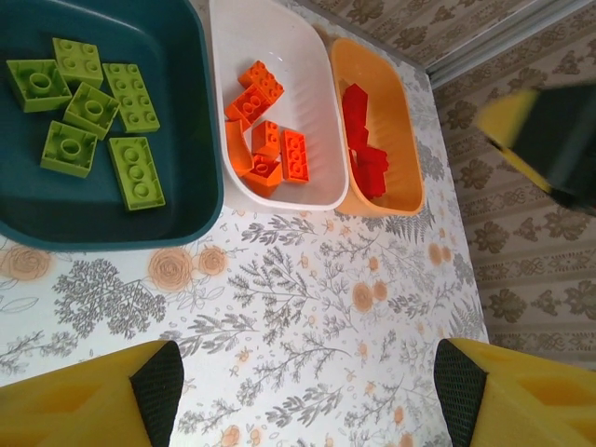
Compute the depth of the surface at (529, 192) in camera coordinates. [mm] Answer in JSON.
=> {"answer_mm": 702}
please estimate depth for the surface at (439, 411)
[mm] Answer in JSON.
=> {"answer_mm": 536}
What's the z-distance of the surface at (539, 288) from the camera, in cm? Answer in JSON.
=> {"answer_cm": 68.5}
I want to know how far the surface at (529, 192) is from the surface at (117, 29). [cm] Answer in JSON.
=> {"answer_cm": 72.8}
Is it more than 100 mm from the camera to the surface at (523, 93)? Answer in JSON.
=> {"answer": true}
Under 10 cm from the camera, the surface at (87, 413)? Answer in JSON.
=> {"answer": true}
